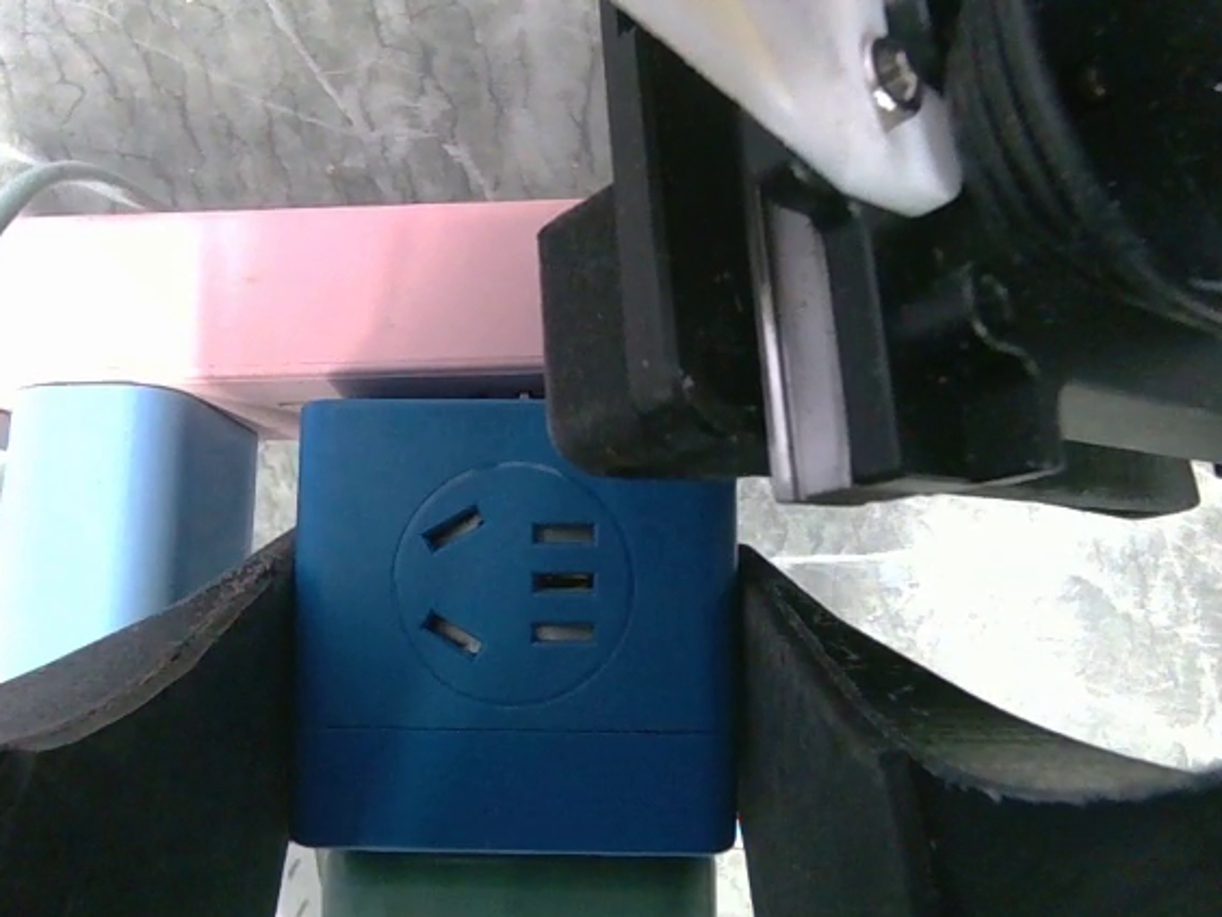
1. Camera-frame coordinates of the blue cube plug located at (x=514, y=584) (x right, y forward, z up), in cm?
(-0.7, 12.0, -1.7)
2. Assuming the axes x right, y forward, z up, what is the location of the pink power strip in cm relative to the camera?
(-4.5, 14.0, 2.1)
